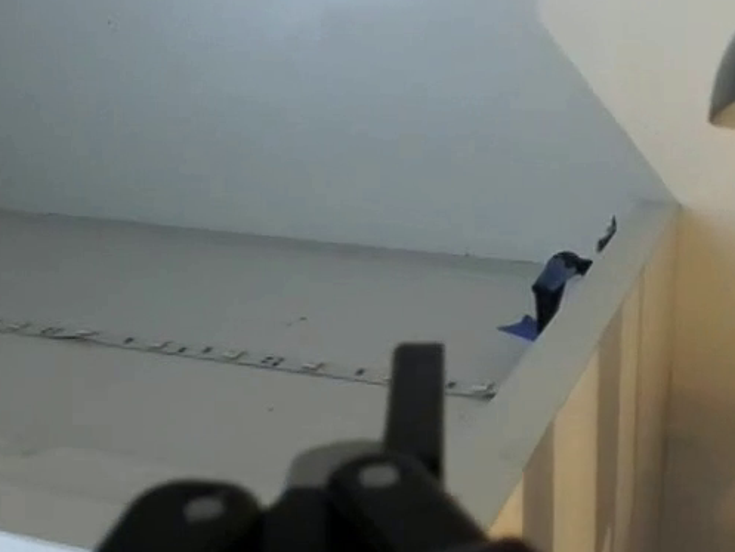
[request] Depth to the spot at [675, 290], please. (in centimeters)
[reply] Maybe 48.9 centimeters.
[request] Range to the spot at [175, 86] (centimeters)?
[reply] Close to 56.5 centimeters.
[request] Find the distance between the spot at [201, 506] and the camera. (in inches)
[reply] It's 4.5 inches away.
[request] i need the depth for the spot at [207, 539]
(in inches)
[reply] The camera is 4.3 inches from the spot at [207, 539].
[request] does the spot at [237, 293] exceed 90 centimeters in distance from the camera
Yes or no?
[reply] no
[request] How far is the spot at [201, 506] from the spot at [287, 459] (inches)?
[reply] Just about 8.8 inches.
